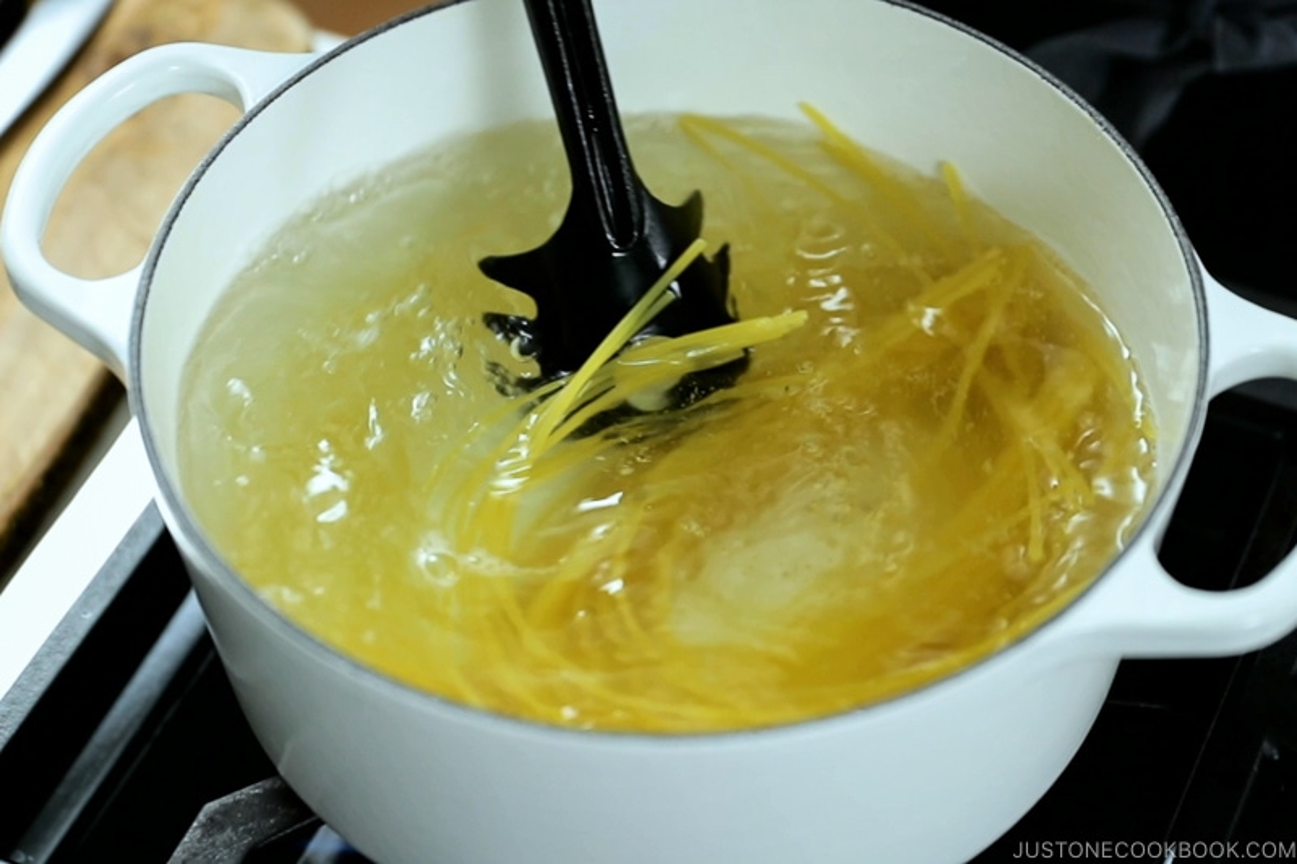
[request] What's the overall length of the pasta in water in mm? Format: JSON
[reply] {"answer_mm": 235}
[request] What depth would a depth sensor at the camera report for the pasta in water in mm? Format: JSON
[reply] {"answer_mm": 527}
